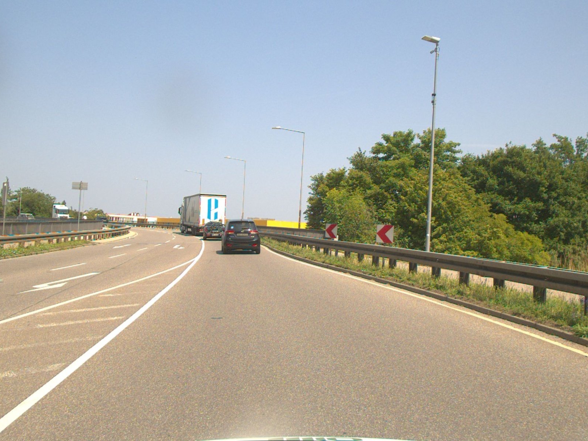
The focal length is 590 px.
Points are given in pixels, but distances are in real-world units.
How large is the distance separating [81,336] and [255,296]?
16.0 ft

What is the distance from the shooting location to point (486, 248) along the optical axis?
109 ft

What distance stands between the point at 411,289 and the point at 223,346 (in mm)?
7182

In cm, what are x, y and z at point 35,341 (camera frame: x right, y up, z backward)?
(-330, -147, -753)

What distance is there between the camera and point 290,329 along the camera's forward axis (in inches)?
333

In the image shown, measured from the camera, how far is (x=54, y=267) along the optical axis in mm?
18865

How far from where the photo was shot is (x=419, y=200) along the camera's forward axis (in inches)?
1321

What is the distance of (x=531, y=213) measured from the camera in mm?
40764

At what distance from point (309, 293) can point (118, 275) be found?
6504 millimetres

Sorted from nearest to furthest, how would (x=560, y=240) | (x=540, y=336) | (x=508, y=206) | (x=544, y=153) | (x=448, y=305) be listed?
(x=540, y=336) → (x=448, y=305) → (x=508, y=206) → (x=560, y=240) → (x=544, y=153)

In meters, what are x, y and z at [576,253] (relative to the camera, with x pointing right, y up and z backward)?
(18.75, -2.06, -39.84)

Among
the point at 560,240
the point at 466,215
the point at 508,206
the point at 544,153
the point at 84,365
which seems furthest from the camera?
the point at 544,153

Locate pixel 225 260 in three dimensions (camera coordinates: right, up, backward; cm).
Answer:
(-278, -152, -2402)

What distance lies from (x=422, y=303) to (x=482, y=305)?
4.33 ft

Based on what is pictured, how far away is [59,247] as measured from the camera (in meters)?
29.9

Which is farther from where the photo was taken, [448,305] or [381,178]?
[381,178]

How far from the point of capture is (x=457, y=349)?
24.0 ft

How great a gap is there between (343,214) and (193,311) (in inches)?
966

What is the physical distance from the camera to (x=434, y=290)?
12.6m

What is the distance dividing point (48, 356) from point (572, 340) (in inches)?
259

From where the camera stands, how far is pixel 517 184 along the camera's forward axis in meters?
42.1

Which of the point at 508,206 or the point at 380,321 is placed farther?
the point at 508,206

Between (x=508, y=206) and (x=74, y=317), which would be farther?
(x=508, y=206)
